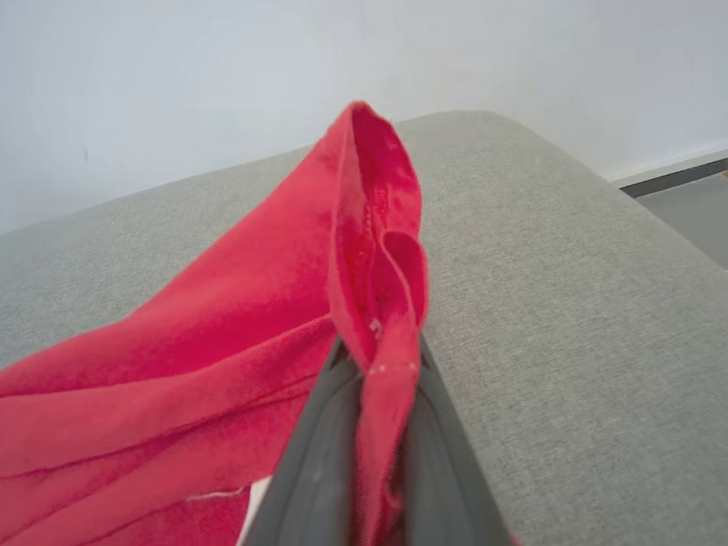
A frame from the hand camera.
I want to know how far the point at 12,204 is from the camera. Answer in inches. about 19.8 inches
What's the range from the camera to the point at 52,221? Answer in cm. about 34.1 centimeters
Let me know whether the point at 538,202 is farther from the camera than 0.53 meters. no
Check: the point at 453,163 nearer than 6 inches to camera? no
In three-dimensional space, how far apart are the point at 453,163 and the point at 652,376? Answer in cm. about 20.1 centimeters
